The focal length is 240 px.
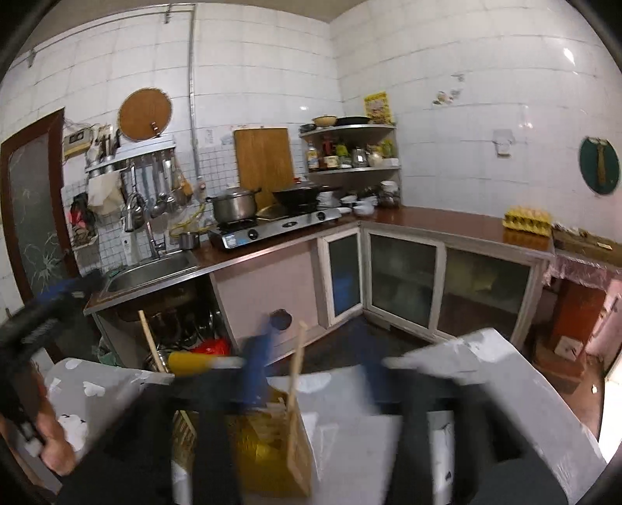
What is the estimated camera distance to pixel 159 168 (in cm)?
114.1

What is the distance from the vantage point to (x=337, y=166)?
5.516 ft

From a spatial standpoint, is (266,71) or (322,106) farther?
(322,106)

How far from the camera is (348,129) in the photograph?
5.076ft

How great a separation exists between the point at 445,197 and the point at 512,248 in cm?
83.3

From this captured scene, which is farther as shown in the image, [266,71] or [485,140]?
[266,71]

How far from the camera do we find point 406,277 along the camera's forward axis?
1307mm

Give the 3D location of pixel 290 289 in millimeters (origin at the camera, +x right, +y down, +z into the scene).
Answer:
(-116, 188, 1297)

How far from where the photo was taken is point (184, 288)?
972mm

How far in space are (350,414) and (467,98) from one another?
1738 millimetres

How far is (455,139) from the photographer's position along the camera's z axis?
49.11 inches

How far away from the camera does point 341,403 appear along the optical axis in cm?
29.3

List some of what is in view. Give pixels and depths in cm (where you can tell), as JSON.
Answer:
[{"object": "two-tier shelf", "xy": [351, 149], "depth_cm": 176.6}, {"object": "steel sink", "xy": [152, 272], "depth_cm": 96.8}, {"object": "gas stove", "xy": [271, 227], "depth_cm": 116.8}, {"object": "L-shaped brown worktop", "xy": [435, 220]}, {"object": "dark floor", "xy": [350, 342]}]

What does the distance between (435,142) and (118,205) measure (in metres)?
2.05

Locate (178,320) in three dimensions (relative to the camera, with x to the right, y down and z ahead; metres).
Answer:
(-0.733, 0.361, 1.140)

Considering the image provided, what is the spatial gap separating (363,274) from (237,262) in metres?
0.85

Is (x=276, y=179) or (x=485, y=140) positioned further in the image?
(x=276, y=179)

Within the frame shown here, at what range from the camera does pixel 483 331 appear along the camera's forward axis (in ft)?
1.20
